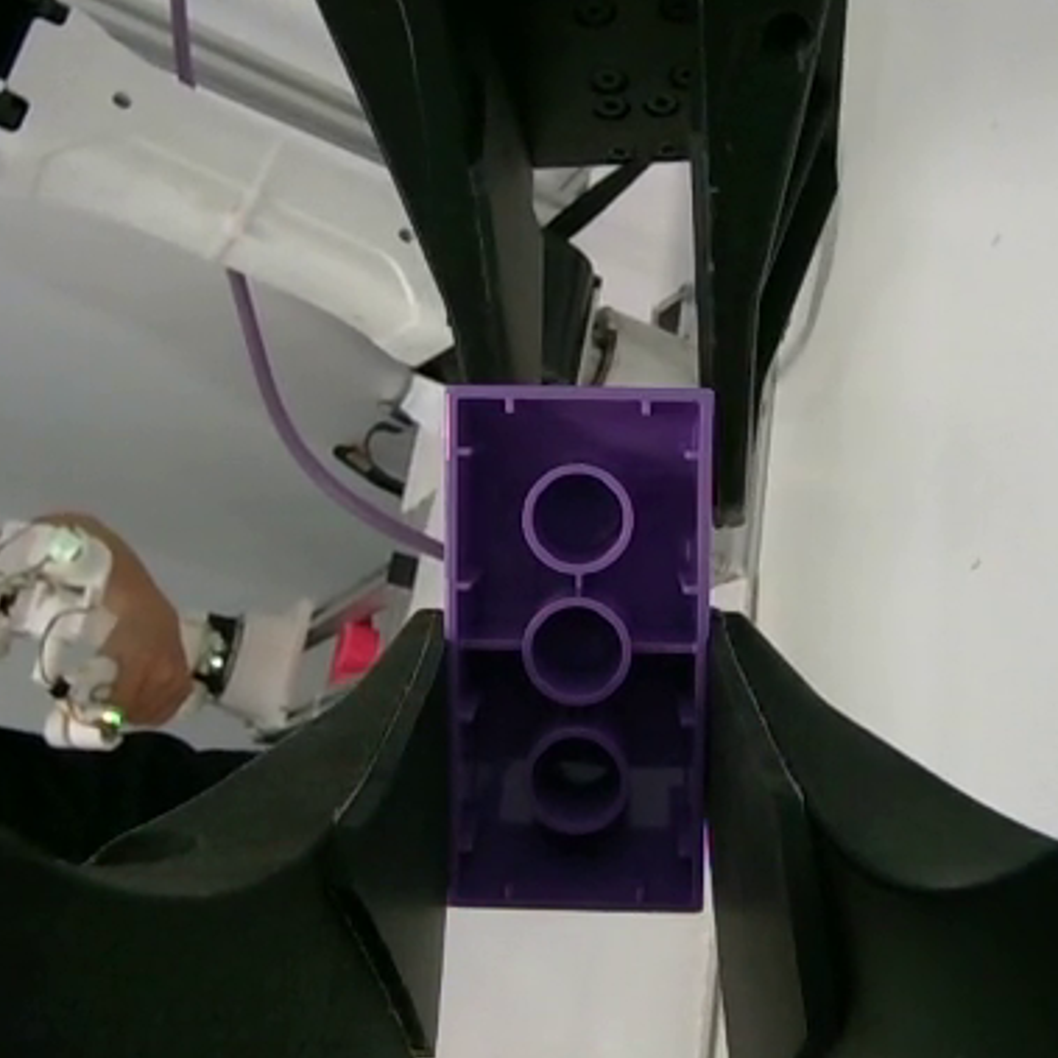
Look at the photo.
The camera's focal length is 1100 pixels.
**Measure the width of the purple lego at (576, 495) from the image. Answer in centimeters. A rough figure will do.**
3 cm

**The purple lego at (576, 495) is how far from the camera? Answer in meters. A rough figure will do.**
0.13 m

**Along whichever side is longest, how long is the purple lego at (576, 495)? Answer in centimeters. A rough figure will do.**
6 cm

